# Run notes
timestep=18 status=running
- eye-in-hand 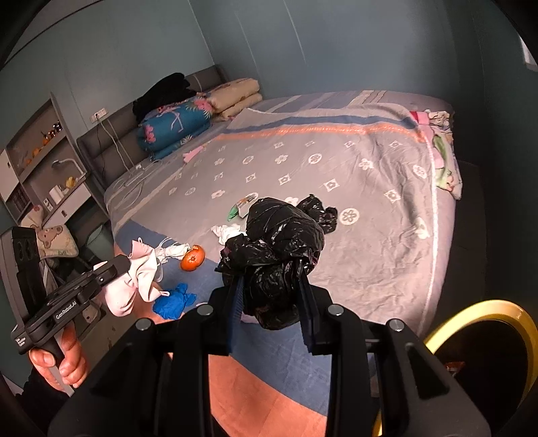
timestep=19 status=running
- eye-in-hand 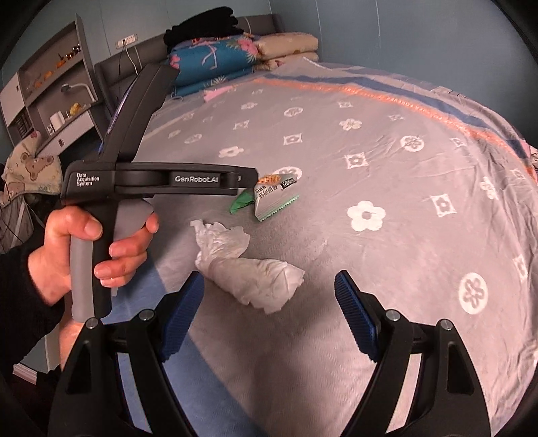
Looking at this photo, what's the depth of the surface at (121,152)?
Roughly 102 millimeters
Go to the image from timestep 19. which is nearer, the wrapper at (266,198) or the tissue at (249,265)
The tissue
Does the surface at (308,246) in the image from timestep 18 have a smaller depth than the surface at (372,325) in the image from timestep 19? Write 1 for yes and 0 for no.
0
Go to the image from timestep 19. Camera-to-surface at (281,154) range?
Roughly 341 millimeters
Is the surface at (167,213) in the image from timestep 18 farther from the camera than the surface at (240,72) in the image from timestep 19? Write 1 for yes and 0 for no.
0
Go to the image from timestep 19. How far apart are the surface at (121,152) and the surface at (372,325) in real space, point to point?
Roughly 167 millimeters
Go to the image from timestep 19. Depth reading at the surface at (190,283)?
Roughly 103 millimeters
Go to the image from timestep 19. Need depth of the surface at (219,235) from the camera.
Roughly 213 millimeters
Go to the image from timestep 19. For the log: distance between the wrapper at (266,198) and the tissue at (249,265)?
Roughly 77 millimeters
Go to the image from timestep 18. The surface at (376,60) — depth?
Roughly 1027 millimeters
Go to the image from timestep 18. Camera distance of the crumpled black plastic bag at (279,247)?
Roughly 111 millimeters
